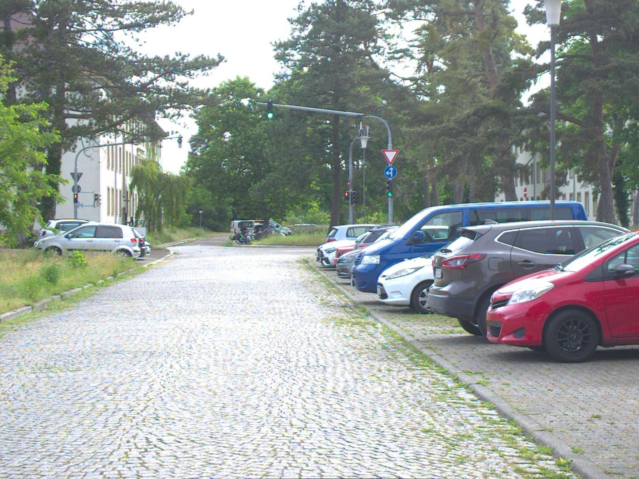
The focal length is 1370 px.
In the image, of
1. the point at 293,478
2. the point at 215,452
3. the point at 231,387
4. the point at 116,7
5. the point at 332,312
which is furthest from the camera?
the point at 116,7

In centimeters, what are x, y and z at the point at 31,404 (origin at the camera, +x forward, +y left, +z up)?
(1159, 243, -139)

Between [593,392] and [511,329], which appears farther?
[511,329]

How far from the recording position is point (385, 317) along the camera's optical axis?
23.6 meters

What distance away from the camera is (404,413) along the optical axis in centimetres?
1109

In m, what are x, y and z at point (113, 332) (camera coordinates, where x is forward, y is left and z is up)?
(19.06, 2.87, -1.28)

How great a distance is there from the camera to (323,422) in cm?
1046

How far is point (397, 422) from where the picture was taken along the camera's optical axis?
10.6 metres

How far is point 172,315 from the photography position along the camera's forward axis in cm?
2263

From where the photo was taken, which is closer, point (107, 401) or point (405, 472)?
point (405, 472)

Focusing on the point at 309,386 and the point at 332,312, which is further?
the point at 332,312

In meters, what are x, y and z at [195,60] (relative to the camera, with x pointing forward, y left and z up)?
(70.14, 6.37, 9.11)

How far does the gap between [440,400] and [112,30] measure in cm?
6197

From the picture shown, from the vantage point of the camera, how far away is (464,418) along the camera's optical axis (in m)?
11.2

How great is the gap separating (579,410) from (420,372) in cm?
340

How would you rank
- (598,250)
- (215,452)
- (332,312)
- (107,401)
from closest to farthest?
(215,452)
(107,401)
(598,250)
(332,312)

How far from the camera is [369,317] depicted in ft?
76.2

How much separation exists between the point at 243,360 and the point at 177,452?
6.08 metres

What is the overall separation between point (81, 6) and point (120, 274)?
2942cm

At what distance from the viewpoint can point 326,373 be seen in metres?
13.9

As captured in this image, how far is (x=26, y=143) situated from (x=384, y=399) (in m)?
36.4

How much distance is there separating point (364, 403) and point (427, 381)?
2321 millimetres

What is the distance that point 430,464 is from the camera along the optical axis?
8.84 metres
